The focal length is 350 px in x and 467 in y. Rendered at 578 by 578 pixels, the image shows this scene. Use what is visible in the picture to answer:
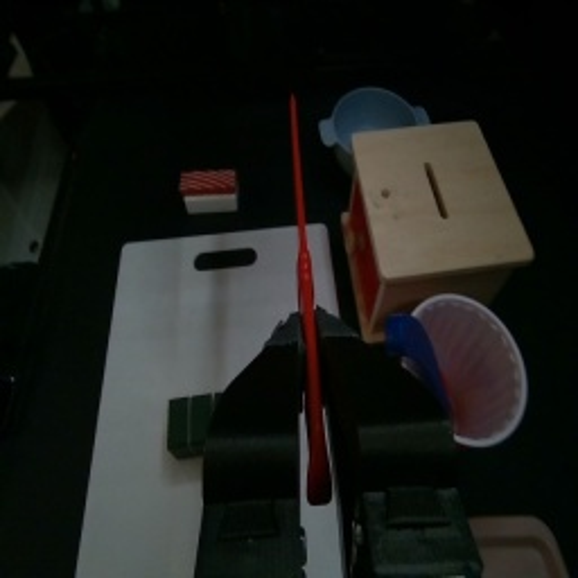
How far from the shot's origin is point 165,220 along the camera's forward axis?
48.6 cm

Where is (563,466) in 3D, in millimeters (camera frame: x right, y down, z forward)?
(281, 137, 361)

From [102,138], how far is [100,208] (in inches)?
4.37

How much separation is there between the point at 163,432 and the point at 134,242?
0.20 m

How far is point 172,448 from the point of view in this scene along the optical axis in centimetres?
33.8

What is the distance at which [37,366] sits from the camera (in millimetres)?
400

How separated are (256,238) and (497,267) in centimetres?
28.4

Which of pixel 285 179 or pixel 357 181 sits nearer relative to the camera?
pixel 357 181

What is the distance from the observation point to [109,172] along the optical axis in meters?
0.52

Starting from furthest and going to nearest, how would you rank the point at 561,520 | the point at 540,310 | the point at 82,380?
the point at 540,310
the point at 82,380
the point at 561,520

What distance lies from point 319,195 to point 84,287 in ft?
1.06

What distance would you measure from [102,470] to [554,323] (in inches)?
20.88

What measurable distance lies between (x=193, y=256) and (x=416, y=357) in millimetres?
302

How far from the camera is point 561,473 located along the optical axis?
359 mm

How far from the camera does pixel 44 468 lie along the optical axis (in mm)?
356

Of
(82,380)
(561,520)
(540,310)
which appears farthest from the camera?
(540,310)

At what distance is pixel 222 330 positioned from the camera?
1.376 feet

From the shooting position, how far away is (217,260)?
1.505 feet

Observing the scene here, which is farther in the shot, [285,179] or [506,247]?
[285,179]

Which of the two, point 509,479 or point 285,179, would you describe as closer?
point 509,479

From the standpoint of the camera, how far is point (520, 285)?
1.474 ft

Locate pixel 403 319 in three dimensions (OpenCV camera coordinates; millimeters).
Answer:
(80, 16, 254)

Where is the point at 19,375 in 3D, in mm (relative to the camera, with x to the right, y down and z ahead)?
(-307, 73, 394)
